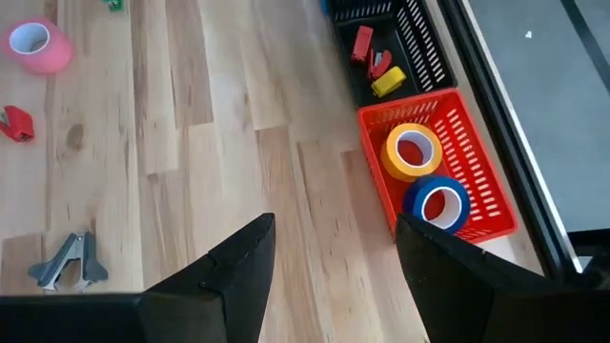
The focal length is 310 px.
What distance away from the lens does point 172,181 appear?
1.102ft

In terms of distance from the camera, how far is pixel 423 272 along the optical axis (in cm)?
8.5

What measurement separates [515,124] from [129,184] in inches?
17.43

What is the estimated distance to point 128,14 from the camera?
0.394 meters

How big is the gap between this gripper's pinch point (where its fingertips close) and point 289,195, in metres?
0.231

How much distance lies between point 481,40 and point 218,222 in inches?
16.03

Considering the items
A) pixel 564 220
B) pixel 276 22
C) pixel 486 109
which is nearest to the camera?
pixel 486 109

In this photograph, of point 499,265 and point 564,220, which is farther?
point 564,220

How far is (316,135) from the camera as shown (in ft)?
1.181

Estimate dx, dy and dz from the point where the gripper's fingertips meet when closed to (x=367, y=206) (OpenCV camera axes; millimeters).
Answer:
(54, 20, 230)

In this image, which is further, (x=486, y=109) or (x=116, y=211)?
(x=486, y=109)

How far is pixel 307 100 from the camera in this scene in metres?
0.372

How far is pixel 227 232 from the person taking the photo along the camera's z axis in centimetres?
32.4

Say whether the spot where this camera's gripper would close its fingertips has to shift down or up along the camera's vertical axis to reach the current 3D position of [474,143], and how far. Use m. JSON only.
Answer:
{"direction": "up", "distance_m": 0.047}

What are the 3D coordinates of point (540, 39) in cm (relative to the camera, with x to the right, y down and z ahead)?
(112.9, -64.3, 148.3)

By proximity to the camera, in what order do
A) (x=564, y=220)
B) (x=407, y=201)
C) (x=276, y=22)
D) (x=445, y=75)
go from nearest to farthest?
(x=407, y=201) → (x=445, y=75) → (x=276, y=22) → (x=564, y=220)

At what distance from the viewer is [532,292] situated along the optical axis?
5.6 cm

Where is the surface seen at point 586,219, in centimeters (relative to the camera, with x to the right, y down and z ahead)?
(112.0, 19.5, 122.8)

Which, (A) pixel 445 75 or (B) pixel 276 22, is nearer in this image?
(A) pixel 445 75

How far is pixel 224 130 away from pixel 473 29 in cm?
34.1

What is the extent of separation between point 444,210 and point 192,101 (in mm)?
309

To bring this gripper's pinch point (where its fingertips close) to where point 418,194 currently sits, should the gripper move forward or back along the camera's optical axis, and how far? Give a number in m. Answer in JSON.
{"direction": "forward", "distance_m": 0.190}

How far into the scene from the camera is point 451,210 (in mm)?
311

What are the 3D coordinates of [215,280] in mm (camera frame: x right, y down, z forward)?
(-19, 22, 62)

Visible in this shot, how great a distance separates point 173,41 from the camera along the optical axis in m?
0.387

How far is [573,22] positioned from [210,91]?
77.31 inches

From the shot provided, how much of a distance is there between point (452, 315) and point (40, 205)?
40.4 centimetres
